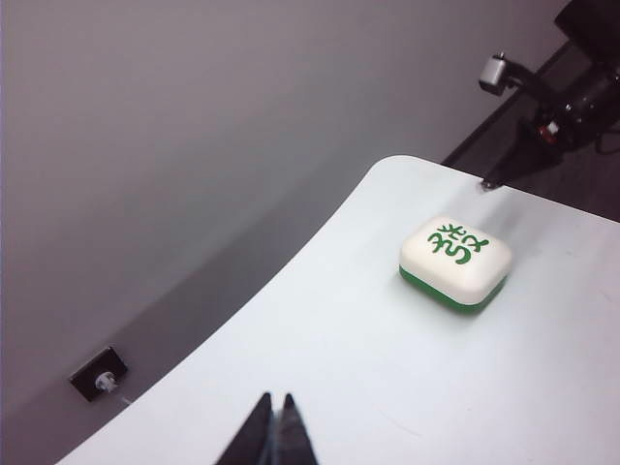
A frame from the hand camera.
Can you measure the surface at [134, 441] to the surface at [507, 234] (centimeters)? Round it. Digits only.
48
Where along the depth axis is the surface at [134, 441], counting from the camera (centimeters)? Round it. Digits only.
41
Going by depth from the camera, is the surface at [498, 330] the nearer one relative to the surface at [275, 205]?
yes
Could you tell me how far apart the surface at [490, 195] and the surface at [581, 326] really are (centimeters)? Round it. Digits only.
22
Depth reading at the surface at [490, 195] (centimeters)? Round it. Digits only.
62
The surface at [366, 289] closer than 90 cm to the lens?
yes
